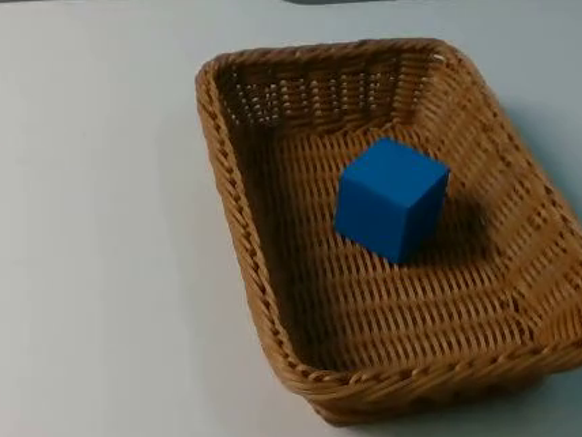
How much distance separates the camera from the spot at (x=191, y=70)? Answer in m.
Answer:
0.70 m.
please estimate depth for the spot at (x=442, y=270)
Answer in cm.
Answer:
54 cm.
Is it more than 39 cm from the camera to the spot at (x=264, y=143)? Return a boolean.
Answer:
True
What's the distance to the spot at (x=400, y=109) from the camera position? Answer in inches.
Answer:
25 in.
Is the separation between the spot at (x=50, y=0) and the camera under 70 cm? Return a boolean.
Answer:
False
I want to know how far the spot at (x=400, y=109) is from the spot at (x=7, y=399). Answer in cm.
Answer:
35 cm.
